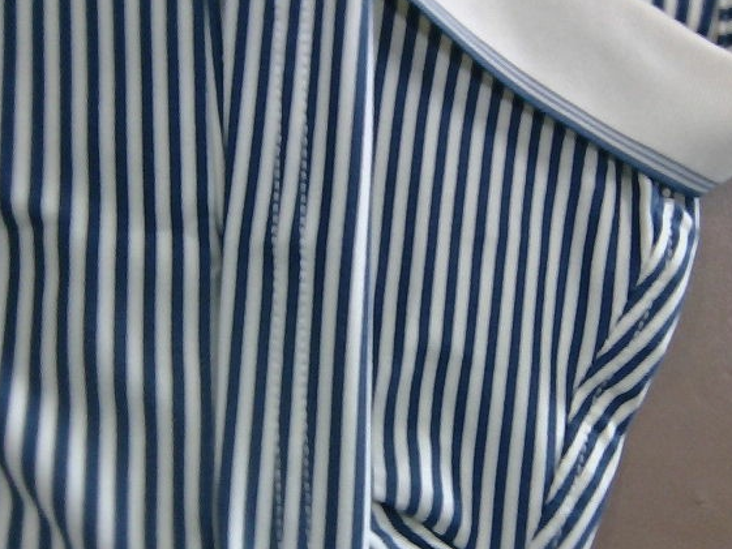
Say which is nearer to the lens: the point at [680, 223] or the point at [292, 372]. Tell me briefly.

the point at [292, 372]

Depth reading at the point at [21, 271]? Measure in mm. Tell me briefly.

Looks like 143 mm.

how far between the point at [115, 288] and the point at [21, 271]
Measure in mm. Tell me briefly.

Estimated: 22 mm.

